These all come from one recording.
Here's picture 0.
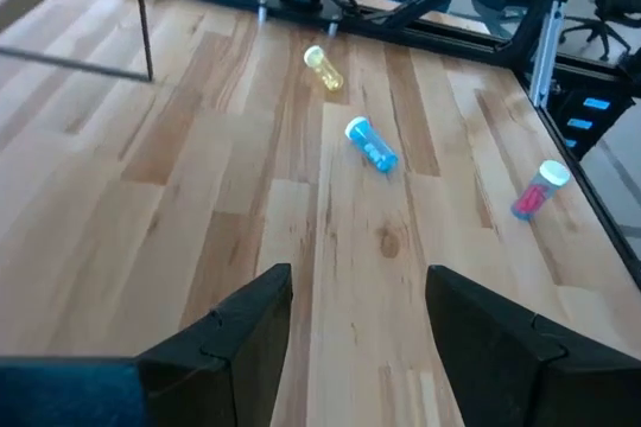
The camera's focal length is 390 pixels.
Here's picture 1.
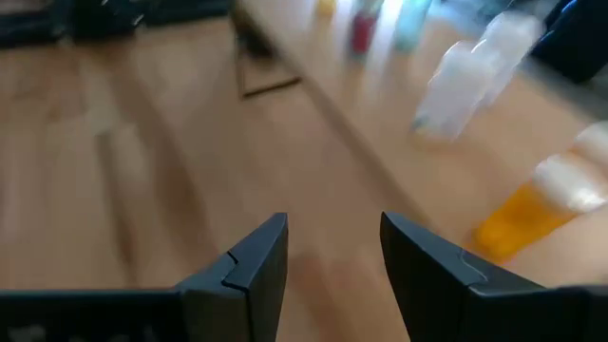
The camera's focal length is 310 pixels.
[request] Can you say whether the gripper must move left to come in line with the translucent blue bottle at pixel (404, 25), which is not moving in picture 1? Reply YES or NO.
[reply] NO.
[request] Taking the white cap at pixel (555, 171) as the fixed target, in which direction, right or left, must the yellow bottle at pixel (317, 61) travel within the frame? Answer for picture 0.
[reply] right
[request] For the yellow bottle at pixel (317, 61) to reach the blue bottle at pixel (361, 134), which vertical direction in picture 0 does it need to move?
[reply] down
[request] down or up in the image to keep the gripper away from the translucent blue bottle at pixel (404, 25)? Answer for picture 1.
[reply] down
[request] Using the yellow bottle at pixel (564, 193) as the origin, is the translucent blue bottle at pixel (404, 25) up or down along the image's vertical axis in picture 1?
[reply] up
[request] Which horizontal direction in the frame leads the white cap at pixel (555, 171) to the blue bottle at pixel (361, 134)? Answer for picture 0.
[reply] left
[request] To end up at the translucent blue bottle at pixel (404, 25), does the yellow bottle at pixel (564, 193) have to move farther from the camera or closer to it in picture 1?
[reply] farther
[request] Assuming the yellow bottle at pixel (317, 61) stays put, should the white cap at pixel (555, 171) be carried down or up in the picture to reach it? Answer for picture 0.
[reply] up
